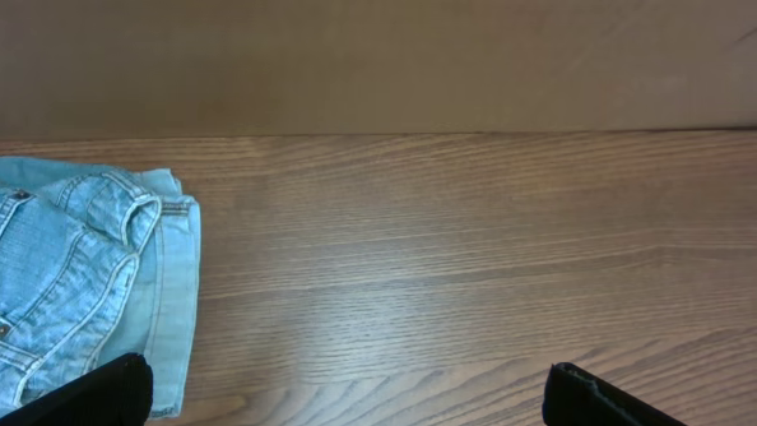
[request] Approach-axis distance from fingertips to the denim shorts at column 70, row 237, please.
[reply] Approx. 0.217 m.
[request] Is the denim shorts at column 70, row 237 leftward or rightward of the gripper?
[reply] Left.
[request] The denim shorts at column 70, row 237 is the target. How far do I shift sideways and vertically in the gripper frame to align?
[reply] Left 0.220 m, down 0.075 m.
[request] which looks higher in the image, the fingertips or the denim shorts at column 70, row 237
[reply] The denim shorts at column 70, row 237.
